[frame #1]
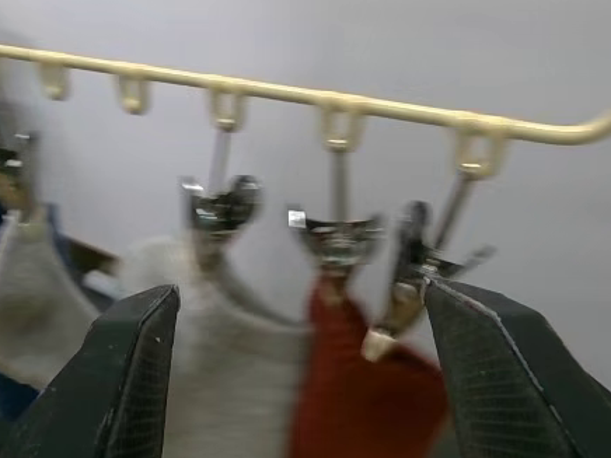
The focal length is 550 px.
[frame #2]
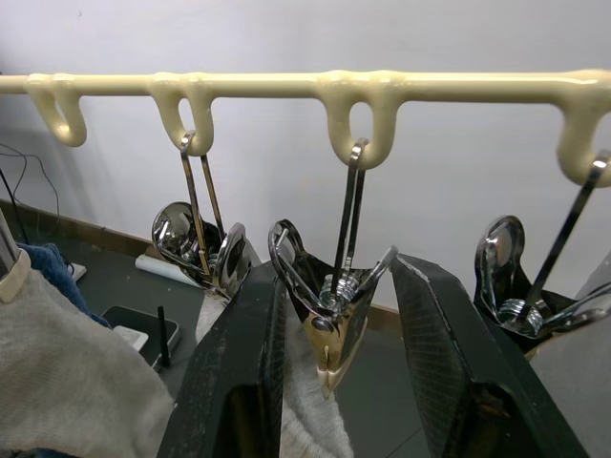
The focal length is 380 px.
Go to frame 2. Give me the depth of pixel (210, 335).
The camera is separated from pixel (210, 335) by 71 mm.
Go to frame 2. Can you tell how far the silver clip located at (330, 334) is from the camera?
Along the camera's viewing axis, the silver clip located at (330, 334) is 105 mm out.
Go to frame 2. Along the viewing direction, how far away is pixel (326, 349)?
The photo places pixel (326, 349) at a depth of 112 mm.
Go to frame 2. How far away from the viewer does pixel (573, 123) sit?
Pixel (573, 123) is at a depth of 86 mm.
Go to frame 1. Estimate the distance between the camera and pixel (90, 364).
In camera coordinates, pixel (90, 364) has a depth of 71 mm.
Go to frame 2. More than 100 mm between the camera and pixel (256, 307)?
no
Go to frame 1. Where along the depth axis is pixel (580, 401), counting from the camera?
Pixel (580, 401) appears at a camera distance of 69 mm.
